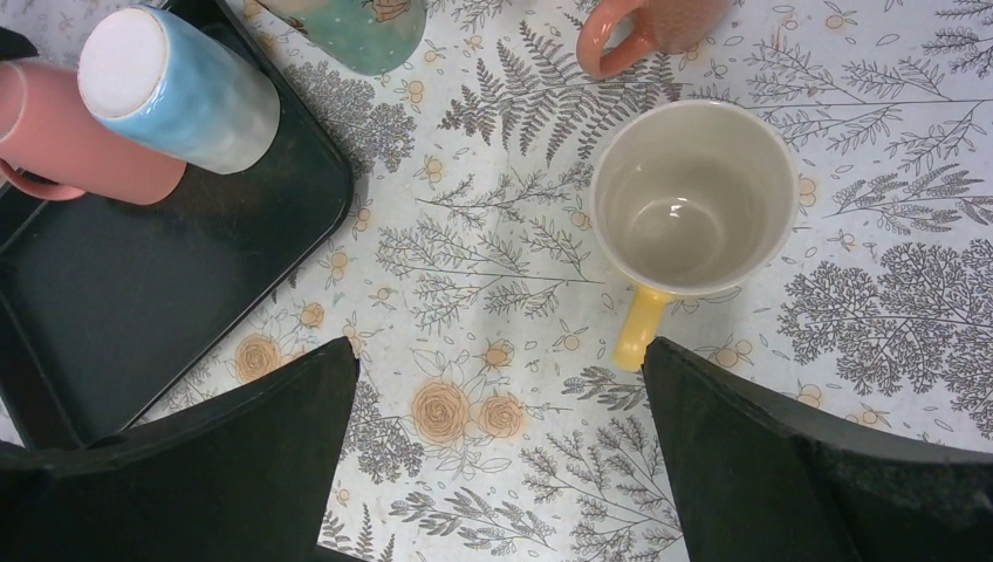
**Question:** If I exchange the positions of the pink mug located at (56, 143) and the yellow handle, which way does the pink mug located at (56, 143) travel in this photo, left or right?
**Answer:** right

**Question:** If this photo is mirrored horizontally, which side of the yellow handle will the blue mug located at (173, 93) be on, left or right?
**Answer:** right

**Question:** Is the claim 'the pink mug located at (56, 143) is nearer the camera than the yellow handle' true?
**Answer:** no

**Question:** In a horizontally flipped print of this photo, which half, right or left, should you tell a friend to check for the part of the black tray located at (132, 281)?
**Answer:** right

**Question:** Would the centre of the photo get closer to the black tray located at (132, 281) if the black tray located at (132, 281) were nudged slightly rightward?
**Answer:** yes

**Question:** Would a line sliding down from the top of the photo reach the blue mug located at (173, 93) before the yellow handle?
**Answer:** yes

